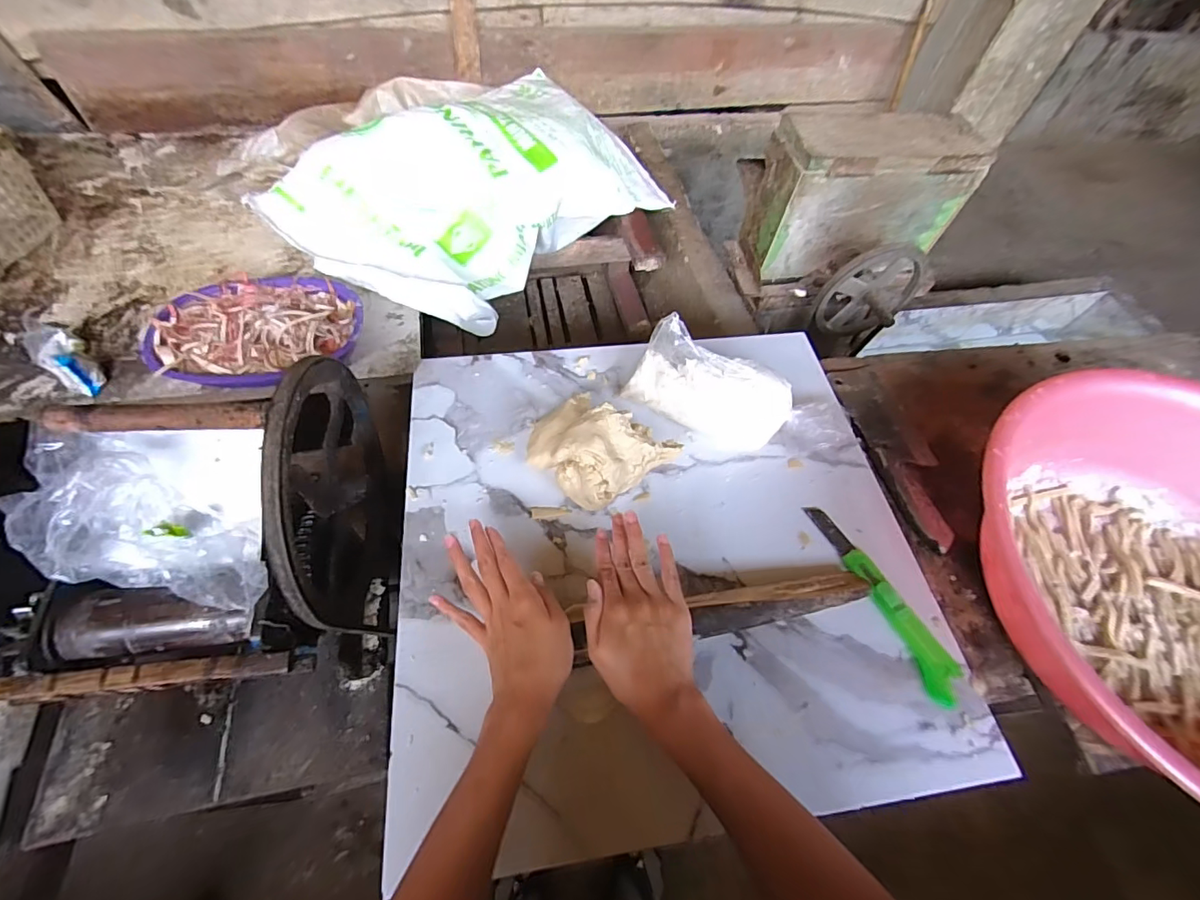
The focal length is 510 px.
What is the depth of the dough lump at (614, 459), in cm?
51.3
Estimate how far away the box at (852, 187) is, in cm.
92.4
